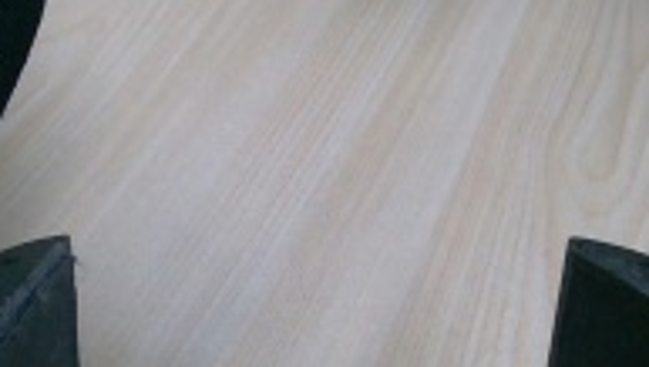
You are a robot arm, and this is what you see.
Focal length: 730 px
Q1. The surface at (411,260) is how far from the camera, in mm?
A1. 187 millimeters

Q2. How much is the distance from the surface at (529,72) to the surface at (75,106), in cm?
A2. 14.2 centimeters

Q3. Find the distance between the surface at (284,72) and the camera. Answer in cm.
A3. 23.3 centimeters

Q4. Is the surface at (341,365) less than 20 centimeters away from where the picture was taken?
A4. Yes

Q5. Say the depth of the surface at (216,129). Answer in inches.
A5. 8.4 inches

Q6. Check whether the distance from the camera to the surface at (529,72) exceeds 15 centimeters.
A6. Yes

